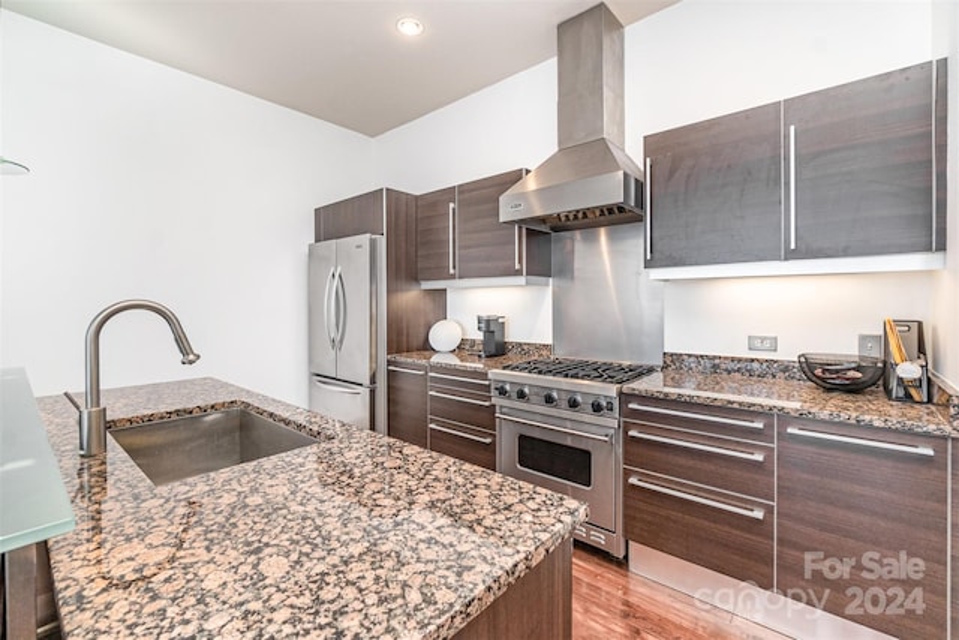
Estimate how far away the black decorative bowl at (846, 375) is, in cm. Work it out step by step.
Endpoints: (799, 368), (883, 373)
True size ≈ 35.0 cm
Size in the image = √((883 - 799)² + (373 - 368)²) = 84 px
Focal length ≈ 430 px
Distance from the camera = focal length · true size / size in the image = 430 · 35.0 / 84 = 179.2 cm
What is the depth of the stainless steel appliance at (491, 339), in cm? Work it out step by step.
Endpoints: (491, 315), (491, 357)
True size ≈ 31.3 cm
Size in the image = 357 - 315 = 42 px
Distance from the camera = focal length · true size / size in the image = 430 · 31.3 / 42 = 320.5 cm
